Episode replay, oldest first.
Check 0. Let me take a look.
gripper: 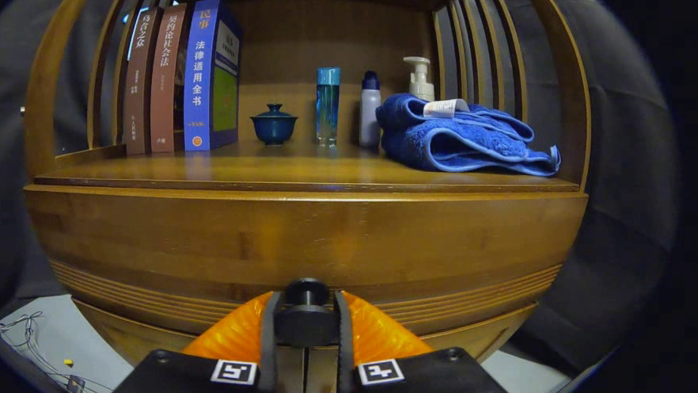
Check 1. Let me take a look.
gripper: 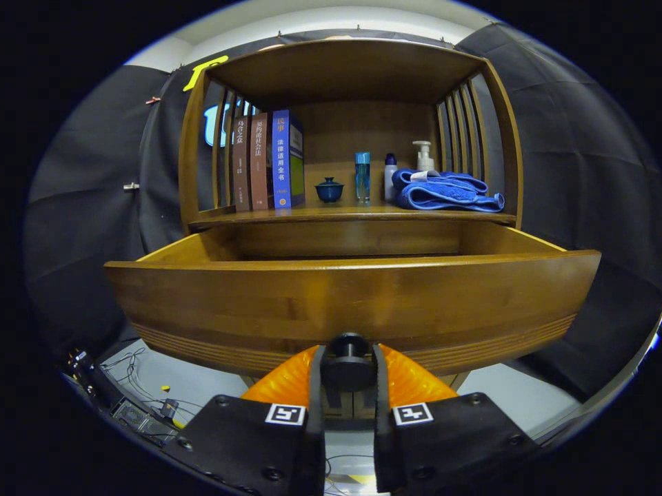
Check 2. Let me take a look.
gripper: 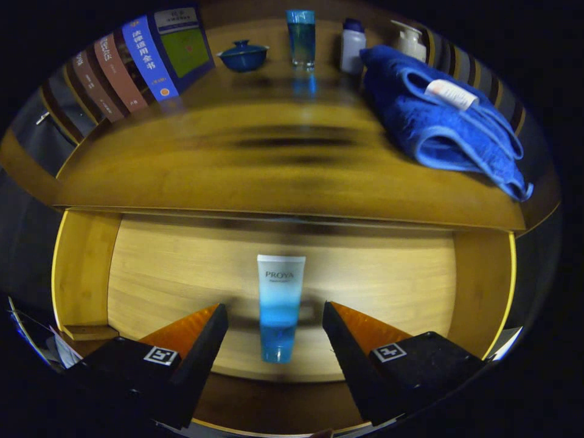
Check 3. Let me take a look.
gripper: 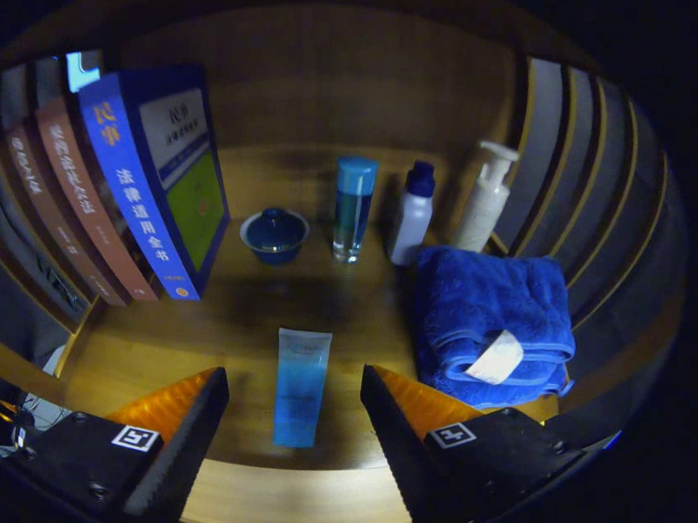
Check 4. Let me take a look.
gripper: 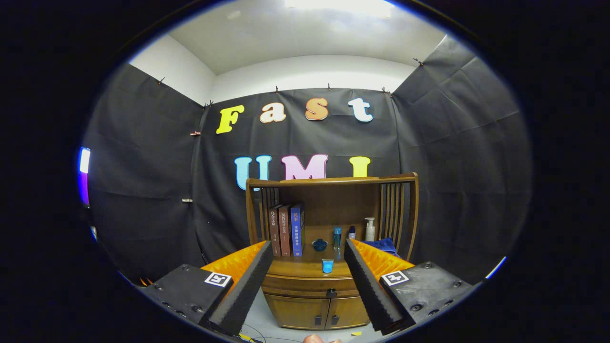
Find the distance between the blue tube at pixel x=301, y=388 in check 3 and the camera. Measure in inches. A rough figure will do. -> 8 inches
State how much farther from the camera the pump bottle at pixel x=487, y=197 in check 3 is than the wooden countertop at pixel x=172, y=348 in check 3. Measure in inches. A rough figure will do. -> 2 inches
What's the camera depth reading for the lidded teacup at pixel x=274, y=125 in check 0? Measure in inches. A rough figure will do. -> 14 inches
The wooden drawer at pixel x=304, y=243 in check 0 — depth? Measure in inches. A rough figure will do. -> 6 inches
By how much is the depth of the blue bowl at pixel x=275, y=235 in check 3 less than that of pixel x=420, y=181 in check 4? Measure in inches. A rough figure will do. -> 28 inches
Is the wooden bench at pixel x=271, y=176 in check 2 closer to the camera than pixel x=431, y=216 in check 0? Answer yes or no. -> Yes
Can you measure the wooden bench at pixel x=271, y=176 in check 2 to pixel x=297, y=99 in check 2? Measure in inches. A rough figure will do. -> 5 inches
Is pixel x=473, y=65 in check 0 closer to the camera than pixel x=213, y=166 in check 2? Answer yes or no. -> No
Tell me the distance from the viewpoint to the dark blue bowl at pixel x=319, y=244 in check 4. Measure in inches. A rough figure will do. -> 27 inches
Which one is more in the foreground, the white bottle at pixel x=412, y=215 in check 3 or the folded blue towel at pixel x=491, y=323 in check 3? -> The folded blue towel
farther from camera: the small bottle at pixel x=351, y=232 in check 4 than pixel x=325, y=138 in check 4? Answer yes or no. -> No
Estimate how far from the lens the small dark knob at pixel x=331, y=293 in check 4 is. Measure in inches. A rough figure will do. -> 17 inches
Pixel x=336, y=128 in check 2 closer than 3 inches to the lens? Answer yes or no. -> No
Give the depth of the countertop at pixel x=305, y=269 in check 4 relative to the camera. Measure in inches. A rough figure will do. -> 20 inches
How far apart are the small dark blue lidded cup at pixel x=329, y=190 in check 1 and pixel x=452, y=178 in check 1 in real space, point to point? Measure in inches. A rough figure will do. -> 11 inches
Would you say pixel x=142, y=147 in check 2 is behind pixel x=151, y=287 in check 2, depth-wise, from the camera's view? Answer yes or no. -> No
